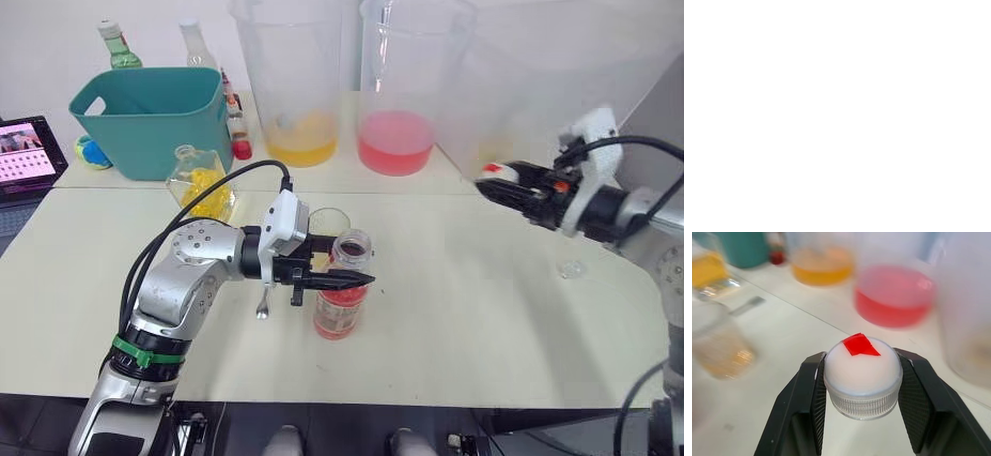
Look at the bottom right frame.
[request] Would the white cap at pixel (862, 372) go between two walls 2 in apart?
[reply] Yes.
[request] How far back from the lens is the white cap at pixel (862, 372) (inches)?
[reply] 3.0
